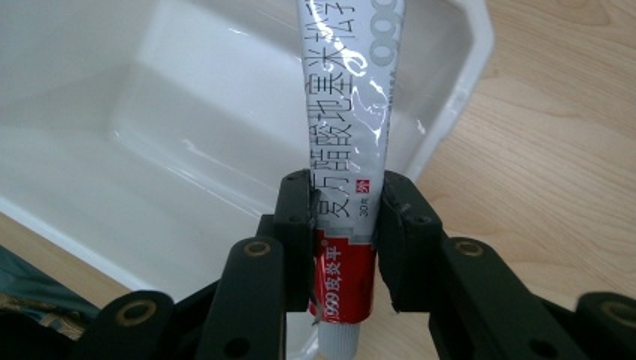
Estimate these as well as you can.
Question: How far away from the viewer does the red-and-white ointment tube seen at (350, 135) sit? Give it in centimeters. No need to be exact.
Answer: 8

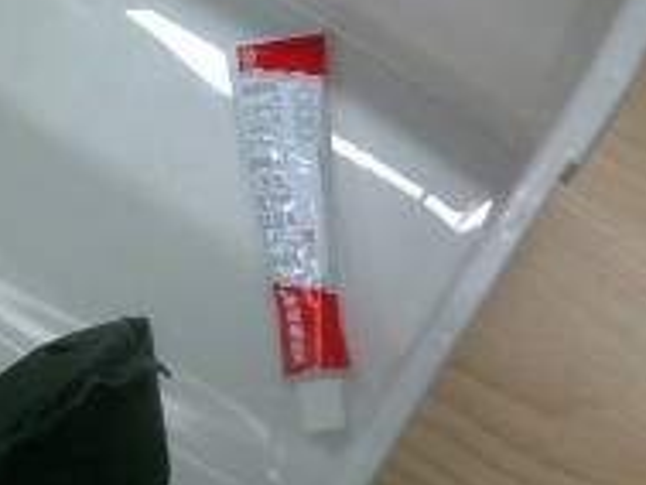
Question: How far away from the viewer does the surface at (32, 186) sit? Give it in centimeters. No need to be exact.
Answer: 27

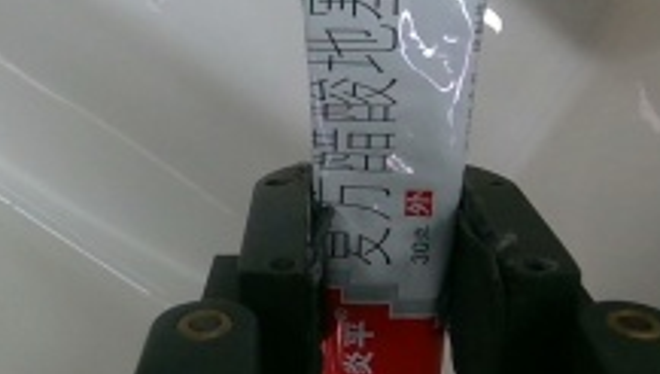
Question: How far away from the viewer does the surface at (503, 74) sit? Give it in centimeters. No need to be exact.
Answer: 18

